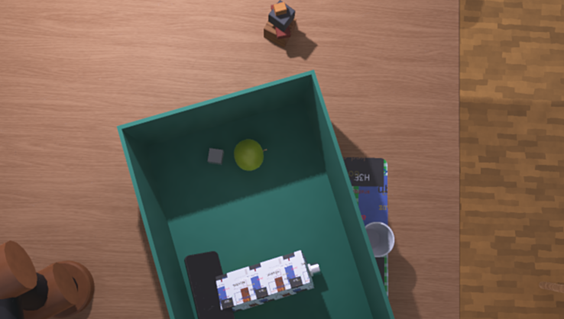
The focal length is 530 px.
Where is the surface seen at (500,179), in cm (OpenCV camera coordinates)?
(89.2, 8.3, 217.2)

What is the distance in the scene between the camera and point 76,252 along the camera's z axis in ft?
3.988

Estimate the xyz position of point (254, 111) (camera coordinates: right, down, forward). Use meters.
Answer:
(-0.064, -0.110, 1.233)

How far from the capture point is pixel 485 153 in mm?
2184

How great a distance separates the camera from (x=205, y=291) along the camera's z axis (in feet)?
3.516

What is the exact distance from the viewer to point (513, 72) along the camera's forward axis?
2.236m

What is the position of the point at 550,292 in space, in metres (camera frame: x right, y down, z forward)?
(1.075, 0.533, 2.116)

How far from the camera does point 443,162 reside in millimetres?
1272

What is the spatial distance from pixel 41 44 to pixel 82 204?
1.297ft

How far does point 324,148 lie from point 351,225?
18.1 centimetres

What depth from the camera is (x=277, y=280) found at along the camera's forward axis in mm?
1072

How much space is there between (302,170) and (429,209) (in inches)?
12.41

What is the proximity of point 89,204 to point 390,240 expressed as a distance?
2.251 feet

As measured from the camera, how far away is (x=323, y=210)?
124.4 cm

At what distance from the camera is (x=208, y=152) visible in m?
1.253

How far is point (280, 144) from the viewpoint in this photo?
4.138ft

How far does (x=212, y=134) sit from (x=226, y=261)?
0.296 meters

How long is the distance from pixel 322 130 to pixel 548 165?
1.459 metres
